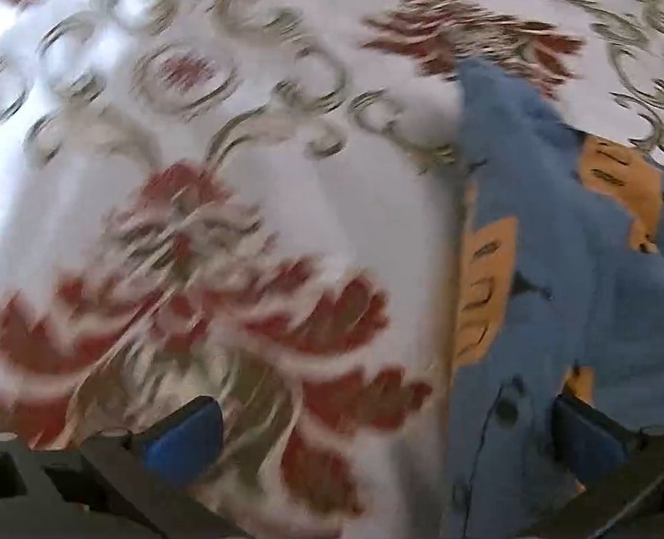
The photo places point (650,383) at a depth of 15.2 centimetres.
The camera's distance to point (600,115) is greater than its distance to point (137,310) by 9.9 centimetres.
Seen from the camera, point (382,421) lies at a depth of 15.5 centimetres.
Point (510,445) sits 12.1 centimetres from the camera.
The segment joining point (510,445) and point (121,260) has a length of 15.9 centimetres.
The vector from point (382,421) to point (137,310) has a length of 9.7 centimetres.
